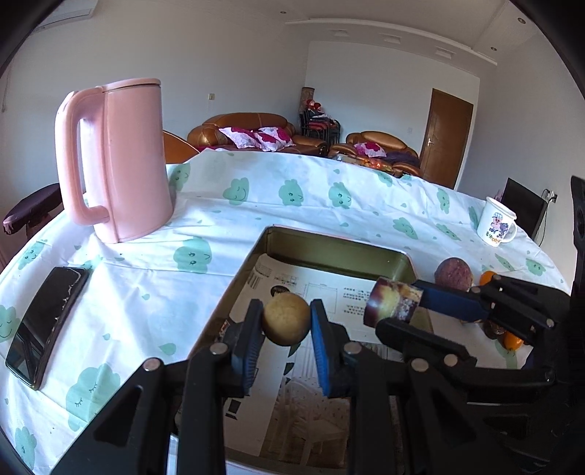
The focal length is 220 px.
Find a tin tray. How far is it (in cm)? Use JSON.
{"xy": [365, 252], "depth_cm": 21.3}
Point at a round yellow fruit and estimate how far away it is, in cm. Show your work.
Location: (286, 318)
Edge pixels: (285, 346), (288, 291)
Size in the image = √((288 - 285)² + (346 - 291)²) = 55 px
Actual size ≈ 2.8 cm
Distance from the camera = focal length × actual size / size in the image = 220 × 2.8 / 55 = 11.2 cm
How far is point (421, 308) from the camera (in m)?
0.145
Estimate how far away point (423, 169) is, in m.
3.470
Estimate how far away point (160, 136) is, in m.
0.243
